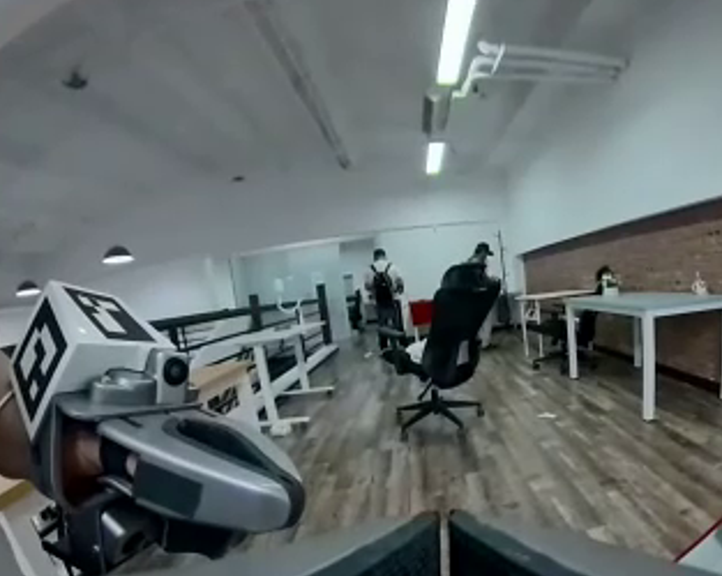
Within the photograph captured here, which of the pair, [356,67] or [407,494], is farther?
[356,67]

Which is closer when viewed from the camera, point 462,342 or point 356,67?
point 462,342

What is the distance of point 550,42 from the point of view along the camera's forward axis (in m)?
2.651

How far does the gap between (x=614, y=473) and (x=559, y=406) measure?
0.951 metres

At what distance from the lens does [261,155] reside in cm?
550.6

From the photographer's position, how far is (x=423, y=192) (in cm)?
586.7

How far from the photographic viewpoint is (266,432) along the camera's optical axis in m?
2.662

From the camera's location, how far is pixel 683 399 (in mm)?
1639

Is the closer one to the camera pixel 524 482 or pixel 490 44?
pixel 524 482

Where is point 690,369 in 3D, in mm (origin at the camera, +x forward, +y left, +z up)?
(1840, -2453, -544)

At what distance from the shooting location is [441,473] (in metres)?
1.603

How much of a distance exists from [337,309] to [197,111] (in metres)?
3.593

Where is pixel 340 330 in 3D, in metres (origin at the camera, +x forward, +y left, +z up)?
(6.130, 0.372, -0.733)

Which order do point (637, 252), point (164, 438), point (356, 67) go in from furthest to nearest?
point (356, 67) > point (637, 252) > point (164, 438)

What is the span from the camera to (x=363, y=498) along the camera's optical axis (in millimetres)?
1506

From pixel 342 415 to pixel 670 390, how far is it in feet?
8.612

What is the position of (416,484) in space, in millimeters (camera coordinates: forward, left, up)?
(1541, -242, -971)

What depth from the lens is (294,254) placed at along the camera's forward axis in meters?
6.183

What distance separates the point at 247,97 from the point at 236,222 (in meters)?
2.596

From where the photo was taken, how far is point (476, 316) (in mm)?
1943

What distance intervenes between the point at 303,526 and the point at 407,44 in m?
3.876

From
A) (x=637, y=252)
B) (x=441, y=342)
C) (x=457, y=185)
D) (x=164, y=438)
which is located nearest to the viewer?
(x=164, y=438)

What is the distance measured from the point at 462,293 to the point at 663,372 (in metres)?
2.075
